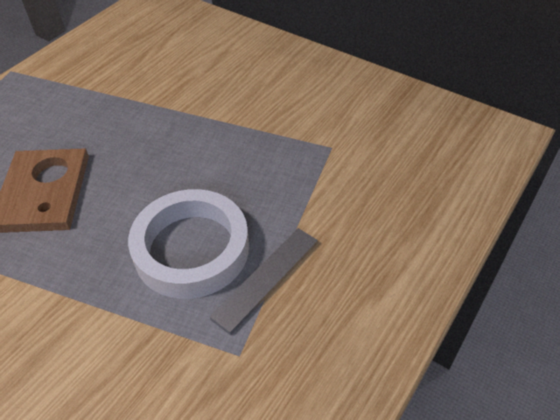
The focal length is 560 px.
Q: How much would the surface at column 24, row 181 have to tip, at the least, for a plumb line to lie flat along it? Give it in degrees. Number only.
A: 90
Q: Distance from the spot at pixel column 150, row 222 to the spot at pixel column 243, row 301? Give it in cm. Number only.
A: 11.3
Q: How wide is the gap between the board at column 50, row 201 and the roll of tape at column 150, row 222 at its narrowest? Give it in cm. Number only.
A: 6.8
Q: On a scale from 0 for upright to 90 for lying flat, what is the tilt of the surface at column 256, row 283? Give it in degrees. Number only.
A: 90
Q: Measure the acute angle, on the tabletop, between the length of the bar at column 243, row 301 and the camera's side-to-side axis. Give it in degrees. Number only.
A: 51
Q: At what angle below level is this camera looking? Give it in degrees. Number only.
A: 50
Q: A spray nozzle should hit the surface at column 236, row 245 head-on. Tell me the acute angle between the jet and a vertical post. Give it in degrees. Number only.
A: 0
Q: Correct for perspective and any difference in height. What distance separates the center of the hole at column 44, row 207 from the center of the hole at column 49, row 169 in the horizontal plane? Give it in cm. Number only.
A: 5.0
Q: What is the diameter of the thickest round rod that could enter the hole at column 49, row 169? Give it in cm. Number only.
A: 3.5
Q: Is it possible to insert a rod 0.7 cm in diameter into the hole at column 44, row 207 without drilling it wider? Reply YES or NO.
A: YES
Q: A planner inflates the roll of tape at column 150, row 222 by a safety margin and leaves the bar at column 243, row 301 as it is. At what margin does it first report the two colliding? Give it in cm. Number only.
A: 1.1
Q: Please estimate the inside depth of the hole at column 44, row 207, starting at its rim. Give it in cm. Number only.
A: 1.0
